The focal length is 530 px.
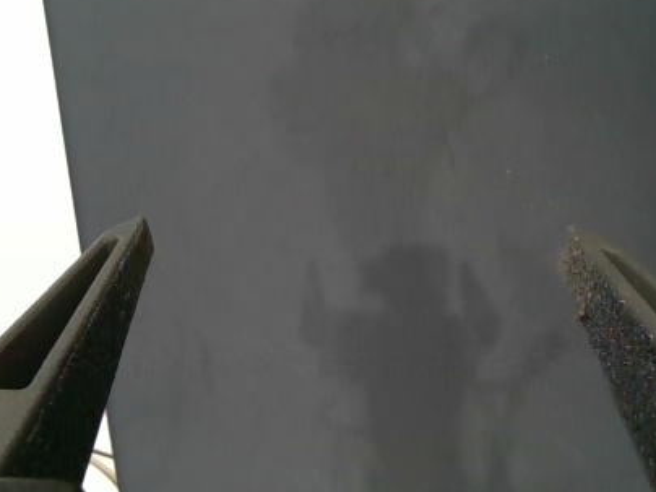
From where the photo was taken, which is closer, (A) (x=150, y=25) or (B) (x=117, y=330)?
(B) (x=117, y=330)

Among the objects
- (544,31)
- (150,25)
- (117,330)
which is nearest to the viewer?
(117,330)

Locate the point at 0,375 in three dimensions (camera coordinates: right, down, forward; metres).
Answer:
(-0.050, 0.020, 0.078)

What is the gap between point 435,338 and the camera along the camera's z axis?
366 millimetres

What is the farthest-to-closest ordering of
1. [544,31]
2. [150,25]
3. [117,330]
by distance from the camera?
[150,25] → [544,31] → [117,330]

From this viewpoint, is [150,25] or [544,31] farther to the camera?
[150,25]

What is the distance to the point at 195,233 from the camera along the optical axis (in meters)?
0.384

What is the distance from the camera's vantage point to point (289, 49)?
0.369 meters

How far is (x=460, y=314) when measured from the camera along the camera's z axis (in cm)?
36.3

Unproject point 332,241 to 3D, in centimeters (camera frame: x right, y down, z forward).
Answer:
(0.3, -0.3, 37.3)

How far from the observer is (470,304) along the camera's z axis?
0.362 meters

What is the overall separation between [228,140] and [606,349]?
1.030ft

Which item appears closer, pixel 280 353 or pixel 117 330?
pixel 117 330

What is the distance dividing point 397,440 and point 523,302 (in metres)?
0.131

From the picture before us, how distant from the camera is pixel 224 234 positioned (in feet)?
1.253

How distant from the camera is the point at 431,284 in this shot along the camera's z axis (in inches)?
14.38

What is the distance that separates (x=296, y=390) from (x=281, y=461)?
55 millimetres

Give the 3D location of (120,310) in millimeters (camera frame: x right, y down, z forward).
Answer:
(-41, 13, 104)

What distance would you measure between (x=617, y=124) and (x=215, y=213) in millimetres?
277

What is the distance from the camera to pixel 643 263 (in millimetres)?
347

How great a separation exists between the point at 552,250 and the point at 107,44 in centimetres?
34.9

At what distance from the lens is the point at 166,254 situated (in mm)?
388
